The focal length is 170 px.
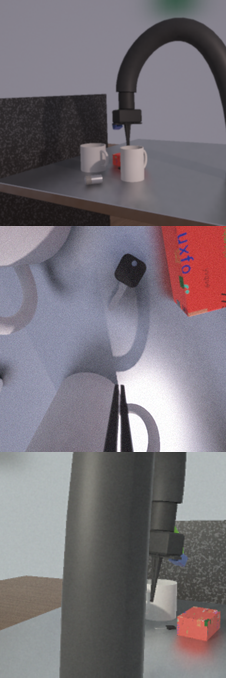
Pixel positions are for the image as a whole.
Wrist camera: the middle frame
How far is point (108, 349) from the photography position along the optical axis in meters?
0.164

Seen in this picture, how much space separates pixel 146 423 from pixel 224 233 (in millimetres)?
139

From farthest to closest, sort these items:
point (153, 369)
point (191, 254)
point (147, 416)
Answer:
point (153, 369), point (147, 416), point (191, 254)

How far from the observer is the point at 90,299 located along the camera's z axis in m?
0.143

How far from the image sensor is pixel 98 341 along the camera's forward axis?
161 mm

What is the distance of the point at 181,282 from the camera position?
0.099 metres

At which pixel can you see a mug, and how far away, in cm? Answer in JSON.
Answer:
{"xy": [85, 417], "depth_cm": 13.1}

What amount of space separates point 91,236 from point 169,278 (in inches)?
2.60

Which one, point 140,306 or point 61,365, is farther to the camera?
point 61,365

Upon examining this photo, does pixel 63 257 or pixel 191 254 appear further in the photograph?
pixel 63 257

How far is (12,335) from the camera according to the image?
167 millimetres

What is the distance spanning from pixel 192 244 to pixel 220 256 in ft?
0.053

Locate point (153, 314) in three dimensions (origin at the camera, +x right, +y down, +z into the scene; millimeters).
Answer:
(35, -21, 144)

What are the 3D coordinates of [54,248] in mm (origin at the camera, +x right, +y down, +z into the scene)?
(-41, -64, 119)

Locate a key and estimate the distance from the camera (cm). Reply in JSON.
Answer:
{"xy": [127, 276], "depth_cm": 12.9}

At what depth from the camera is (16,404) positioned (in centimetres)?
21.3

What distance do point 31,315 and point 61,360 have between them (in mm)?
74

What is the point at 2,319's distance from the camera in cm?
8.9

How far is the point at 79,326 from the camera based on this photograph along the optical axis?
15.6cm
